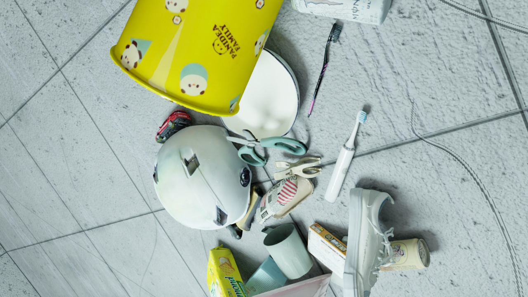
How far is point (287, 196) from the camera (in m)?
0.797
